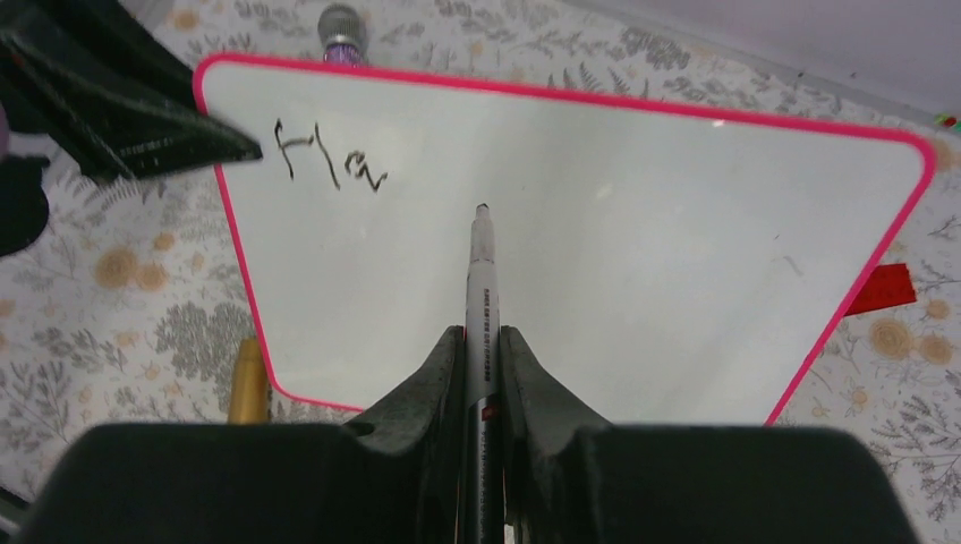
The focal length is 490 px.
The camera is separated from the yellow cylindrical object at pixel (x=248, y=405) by 0.44m.
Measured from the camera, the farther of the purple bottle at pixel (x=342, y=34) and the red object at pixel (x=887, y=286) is the purple bottle.
